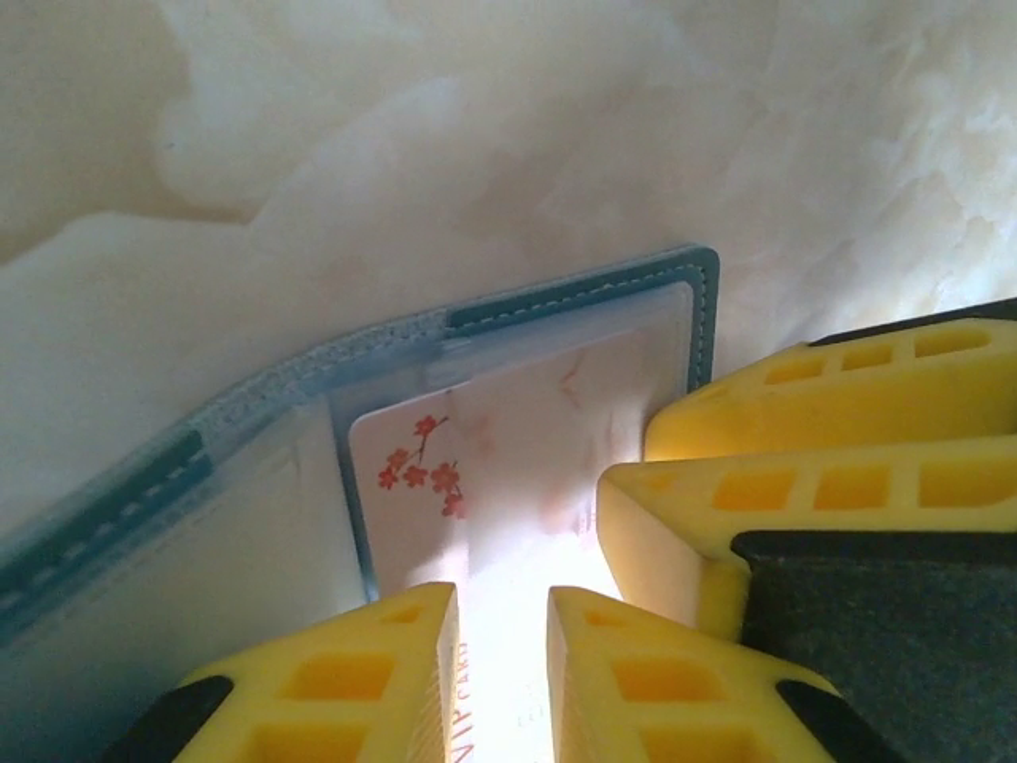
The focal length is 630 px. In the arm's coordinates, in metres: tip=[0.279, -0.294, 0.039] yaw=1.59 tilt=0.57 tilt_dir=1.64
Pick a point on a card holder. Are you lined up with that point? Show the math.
Card holder: at (220, 541)
Going straight down, the gripper lands at: (456, 561)
Error right in the picture ≈ -0.034 m
Error up in the picture ≈ 0.015 m
Picture right, in the arm's axes = (cos(yaw), sin(yaw)) = (cos(1.59), sin(1.59)) = (-0.019, 1.000)
Picture up, in the arm's axes = (-sin(yaw), cos(yaw)) = (-1.000, -0.019)
Move = error right * picture right + error up * picture up = -0.034 * (-0.019, 1.000) + 0.015 * (-1.000, -0.019) = (-0.014, -0.034) m
Goal = tip + move = (0.279, -0.294) + (-0.014, -0.034) = (0.265, -0.328) m
Length of the move = sqrt((-0.014)^2 + (-0.034)^2) = 0.037 m
Lined up (within 0.02 m)? 0.037 >= 0.02, so no
